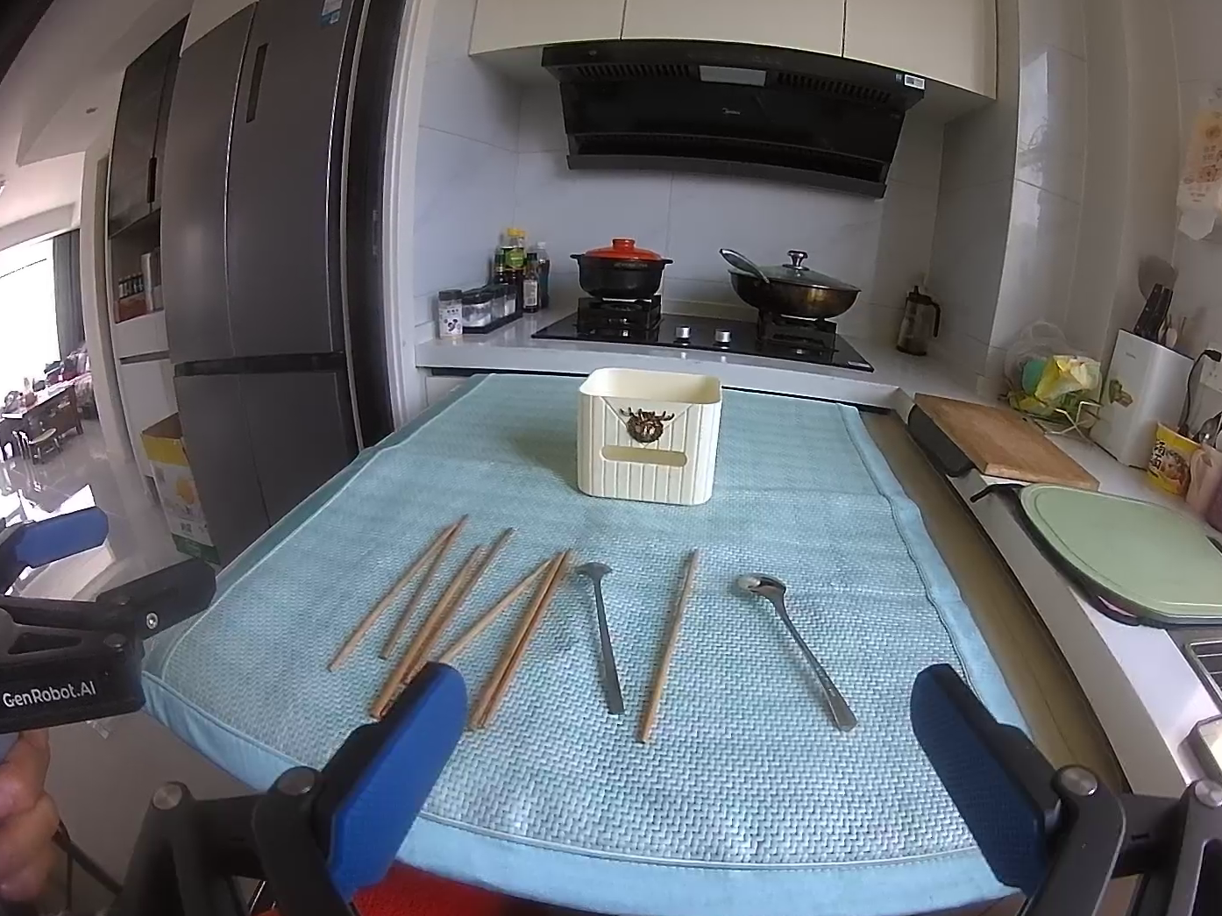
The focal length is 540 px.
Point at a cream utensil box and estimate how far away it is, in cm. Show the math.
Pixel: (649, 431)
Edge pixels: (577, 429), (716, 442)
Size in pixels = √((716 - 577)² + (442 - 429)²) = 140 px
Physical size ≈ 15.6 cm
Depth = focal length × physical size / size in pixels = 540 × 15.6 / 140 = 60.2 cm
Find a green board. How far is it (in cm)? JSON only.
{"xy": [1140, 534], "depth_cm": 50.2}
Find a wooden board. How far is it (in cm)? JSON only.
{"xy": [999, 439], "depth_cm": 71.4}
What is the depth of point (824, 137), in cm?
112.0
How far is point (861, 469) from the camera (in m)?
0.776
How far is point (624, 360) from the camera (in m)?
1.022
